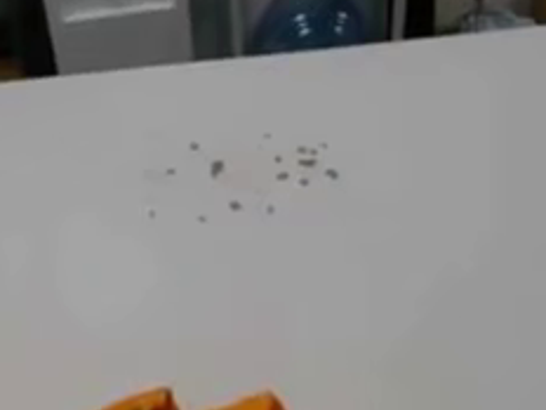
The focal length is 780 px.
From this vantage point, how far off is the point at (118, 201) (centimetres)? It's about 47.3 cm away.
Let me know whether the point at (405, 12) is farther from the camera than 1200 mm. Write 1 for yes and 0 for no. 1
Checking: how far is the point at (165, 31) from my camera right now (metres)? The camera is 1.640 m from the point at (165, 31).
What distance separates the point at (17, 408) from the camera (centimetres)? 34.3 cm, roughly.
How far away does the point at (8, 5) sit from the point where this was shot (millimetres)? It's roughly 1682 mm from the lens.
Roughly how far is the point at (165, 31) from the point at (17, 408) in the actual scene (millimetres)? Roughly 1380 mm.
